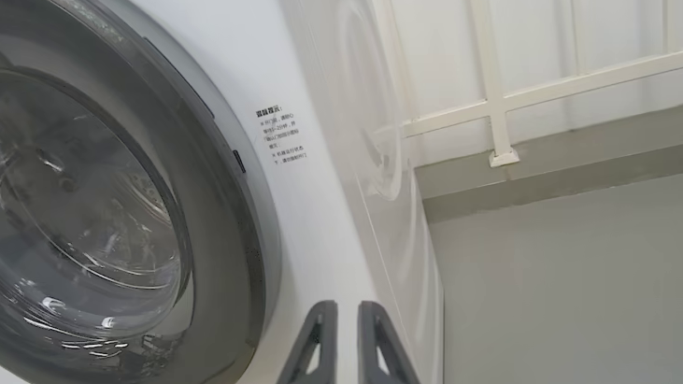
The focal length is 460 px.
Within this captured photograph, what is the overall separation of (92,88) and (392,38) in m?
0.838

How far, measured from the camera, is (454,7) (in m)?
1.050

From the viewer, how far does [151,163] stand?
36.4 centimetres

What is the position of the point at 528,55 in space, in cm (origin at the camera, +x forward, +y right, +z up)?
(107.9, 42.8, 31.0)

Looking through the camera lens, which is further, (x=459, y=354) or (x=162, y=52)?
(x=459, y=354)

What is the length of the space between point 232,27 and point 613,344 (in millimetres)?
645

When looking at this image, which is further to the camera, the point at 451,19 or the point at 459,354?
the point at 451,19

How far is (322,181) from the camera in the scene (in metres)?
0.371

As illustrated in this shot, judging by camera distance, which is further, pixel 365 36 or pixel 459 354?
pixel 459 354

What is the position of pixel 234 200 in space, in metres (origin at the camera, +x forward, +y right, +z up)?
(0.338, -0.079, -0.007)

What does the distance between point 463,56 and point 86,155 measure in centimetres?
88.0

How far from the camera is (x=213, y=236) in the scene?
1.188 feet

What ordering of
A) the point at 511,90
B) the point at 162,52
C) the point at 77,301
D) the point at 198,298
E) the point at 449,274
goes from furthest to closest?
the point at 511,90 > the point at 449,274 > the point at 77,301 > the point at 198,298 > the point at 162,52

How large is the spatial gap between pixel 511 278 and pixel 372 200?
0.520 meters

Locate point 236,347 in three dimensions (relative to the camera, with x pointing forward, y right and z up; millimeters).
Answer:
(399, -94, -140)

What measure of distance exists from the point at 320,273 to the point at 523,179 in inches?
30.46

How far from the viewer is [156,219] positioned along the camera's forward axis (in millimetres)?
446

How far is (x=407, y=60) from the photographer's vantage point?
3.637 ft

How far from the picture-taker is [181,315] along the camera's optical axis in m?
0.429

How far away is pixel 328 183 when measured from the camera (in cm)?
37.1

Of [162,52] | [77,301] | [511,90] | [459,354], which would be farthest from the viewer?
[511,90]

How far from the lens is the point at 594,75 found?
1051 millimetres

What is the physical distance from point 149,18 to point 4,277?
367 mm
